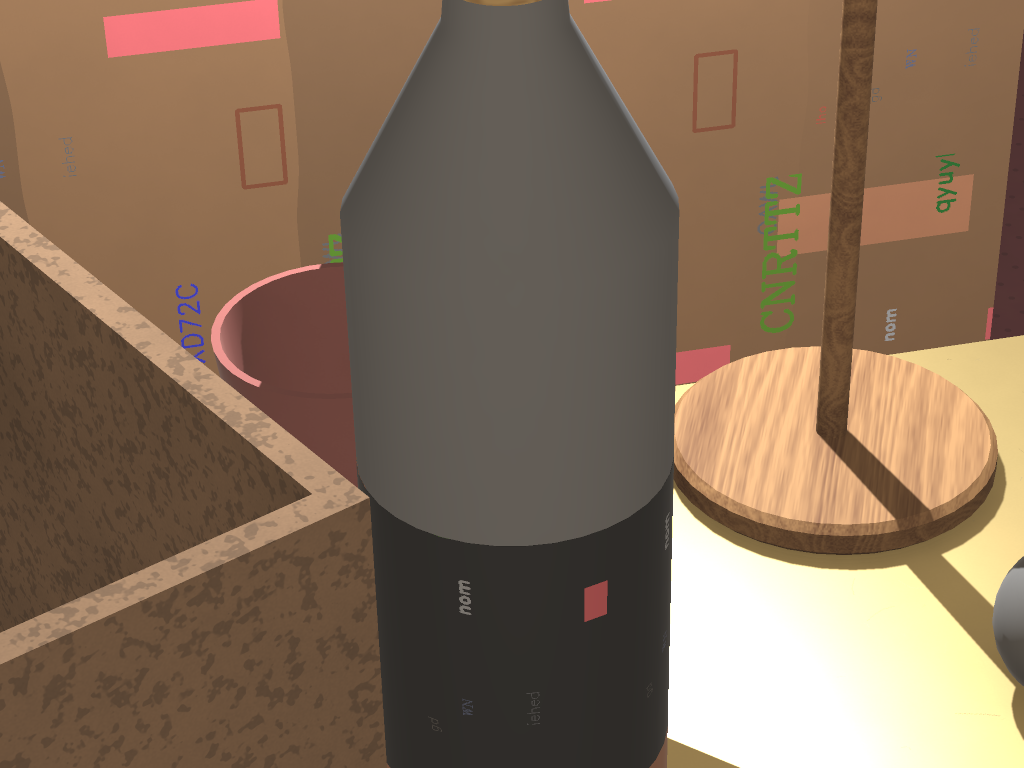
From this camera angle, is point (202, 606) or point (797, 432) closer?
point (202, 606)

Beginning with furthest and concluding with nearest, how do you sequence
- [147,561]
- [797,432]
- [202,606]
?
[797,432]
[147,561]
[202,606]

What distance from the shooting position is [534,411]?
1.950 feet

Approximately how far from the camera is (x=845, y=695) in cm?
80.0

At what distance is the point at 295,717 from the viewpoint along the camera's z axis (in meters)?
0.542

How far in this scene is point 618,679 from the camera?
2.149 feet

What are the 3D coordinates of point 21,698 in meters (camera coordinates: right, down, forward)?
(-0.101, 0.065, 0.488)

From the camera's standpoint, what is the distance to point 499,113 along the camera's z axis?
0.571 meters

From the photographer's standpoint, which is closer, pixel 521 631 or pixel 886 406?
pixel 521 631

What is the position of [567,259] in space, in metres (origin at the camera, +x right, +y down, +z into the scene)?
(0.014, -0.030, 0.576)

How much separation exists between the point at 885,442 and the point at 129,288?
0.531m

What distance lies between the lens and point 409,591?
63.9 cm

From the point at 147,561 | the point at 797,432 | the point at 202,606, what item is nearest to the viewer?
the point at 202,606

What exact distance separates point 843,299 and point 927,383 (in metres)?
0.084

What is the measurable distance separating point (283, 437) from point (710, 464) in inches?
14.46

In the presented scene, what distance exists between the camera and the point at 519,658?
0.638 m

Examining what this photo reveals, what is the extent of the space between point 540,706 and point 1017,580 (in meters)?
0.206

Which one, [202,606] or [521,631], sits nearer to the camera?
[202,606]

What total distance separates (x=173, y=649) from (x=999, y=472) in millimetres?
476

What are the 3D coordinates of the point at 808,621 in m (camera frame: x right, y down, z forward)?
(0.105, 0.084, 0.833)

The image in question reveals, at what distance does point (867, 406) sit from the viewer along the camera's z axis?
92.1cm

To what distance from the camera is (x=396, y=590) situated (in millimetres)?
644

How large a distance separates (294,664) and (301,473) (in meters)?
0.043
